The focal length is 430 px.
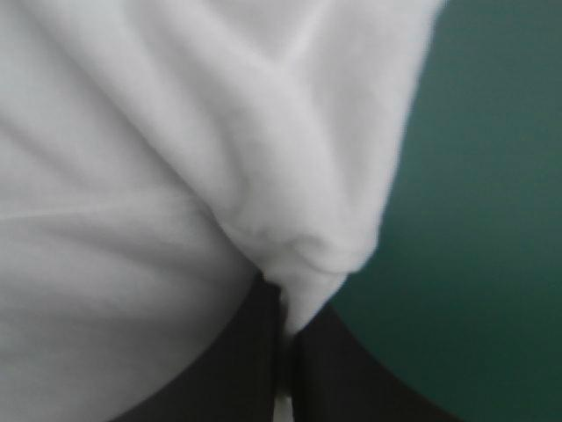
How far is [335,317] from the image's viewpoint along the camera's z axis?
0.09 meters

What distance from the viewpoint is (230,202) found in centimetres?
11.7

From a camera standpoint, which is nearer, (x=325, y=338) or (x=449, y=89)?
(x=325, y=338)

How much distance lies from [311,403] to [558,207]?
0.364ft

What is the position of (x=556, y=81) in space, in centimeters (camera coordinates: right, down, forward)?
(8.0, -3.2, 12.6)

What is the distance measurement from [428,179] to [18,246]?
0.11 meters

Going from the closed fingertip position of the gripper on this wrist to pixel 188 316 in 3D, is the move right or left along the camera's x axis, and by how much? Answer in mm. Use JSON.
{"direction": "left", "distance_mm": 27}

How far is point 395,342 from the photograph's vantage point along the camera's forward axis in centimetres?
13.7

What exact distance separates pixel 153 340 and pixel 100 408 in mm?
25

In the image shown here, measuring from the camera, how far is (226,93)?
0.11 meters

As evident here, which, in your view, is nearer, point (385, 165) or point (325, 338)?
point (325, 338)

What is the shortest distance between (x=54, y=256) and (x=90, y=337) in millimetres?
25

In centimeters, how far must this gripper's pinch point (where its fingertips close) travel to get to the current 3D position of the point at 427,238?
4.8

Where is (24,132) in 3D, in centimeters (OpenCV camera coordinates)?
(-6.3, -1.4, 10.8)

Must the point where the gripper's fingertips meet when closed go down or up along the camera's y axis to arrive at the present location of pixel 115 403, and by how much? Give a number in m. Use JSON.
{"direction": "down", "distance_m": 0.029}

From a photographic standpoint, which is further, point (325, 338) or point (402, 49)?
point (402, 49)

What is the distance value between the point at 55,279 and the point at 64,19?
65 millimetres

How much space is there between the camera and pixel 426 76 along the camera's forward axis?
121 millimetres

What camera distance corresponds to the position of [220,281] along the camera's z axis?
12.2 centimetres

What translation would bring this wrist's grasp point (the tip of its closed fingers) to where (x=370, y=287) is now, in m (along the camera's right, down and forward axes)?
(0.026, -0.003, 0.009)

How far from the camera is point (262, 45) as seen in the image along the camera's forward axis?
112 mm

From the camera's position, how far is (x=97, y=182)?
0.11m

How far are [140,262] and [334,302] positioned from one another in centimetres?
5.7

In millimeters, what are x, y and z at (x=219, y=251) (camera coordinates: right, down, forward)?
(-17, 17, 120)

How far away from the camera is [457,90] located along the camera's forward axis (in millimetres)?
124
